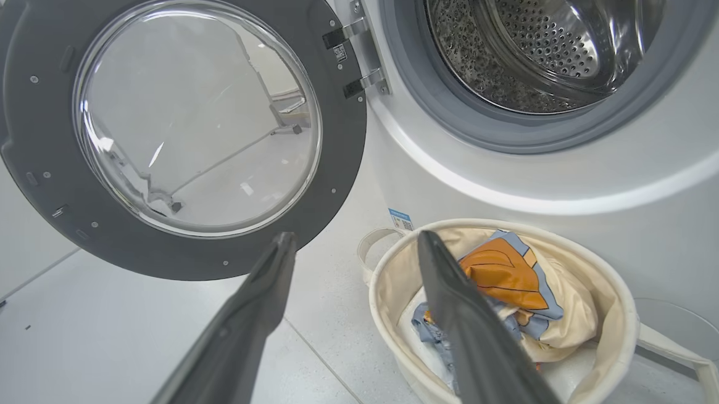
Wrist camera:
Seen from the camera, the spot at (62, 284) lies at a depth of 64.5 inches.
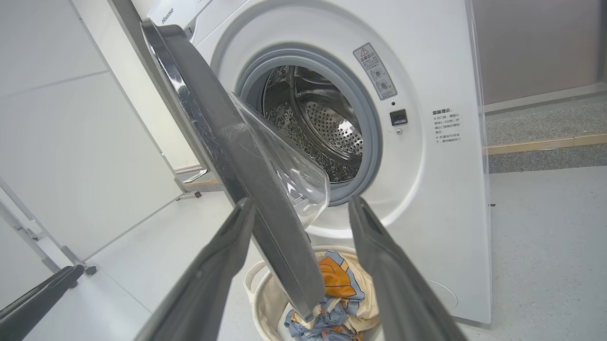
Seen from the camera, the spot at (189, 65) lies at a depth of 7.2 inches.
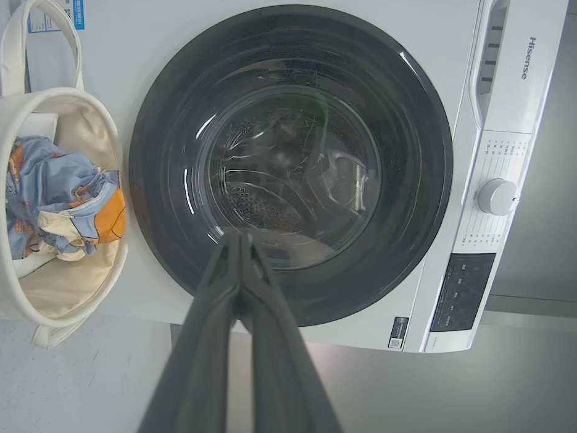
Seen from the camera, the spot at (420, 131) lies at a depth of 18.2 inches.
